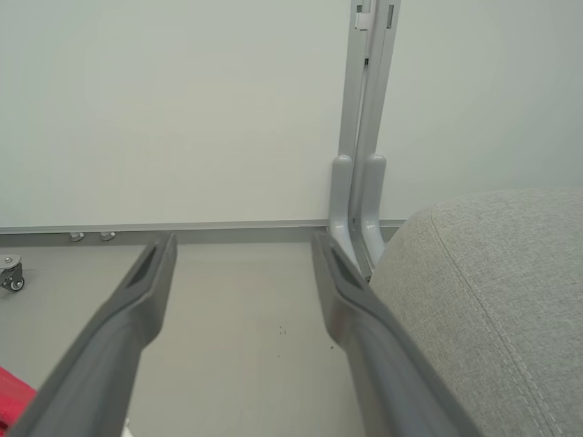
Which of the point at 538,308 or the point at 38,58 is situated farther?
the point at 38,58

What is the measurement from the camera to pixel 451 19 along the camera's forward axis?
0.597 meters

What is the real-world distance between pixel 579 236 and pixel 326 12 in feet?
1.564

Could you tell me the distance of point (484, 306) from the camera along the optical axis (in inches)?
11.03

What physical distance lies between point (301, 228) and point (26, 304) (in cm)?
65.0

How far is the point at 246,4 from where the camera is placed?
0.552m

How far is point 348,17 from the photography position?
58.3 centimetres

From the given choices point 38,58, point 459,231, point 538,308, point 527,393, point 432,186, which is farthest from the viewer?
point 432,186

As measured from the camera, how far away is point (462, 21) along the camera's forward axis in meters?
0.600

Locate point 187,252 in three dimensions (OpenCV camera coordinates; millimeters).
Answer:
(-256, 85, 809)

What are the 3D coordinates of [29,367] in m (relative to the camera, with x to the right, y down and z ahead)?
(-0.471, 0.273, 0.541)

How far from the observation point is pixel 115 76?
23.07 inches

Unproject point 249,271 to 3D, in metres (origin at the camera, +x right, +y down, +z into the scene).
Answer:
(-0.095, 0.119, 0.767)

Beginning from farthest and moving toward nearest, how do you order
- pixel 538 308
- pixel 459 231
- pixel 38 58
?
pixel 38 58 > pixel 459 231 > pixel 538 308

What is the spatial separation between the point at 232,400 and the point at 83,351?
1.756 feet

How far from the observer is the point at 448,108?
0.680 m

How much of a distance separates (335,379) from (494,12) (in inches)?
25.46

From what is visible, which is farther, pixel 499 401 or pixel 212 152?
pixel 212 152

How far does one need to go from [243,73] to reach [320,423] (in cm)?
58.8

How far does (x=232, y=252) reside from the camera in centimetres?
81.4

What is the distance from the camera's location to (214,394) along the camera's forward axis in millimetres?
533

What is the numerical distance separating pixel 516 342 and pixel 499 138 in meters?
0.582

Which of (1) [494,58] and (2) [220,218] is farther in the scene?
(2) [220,218]
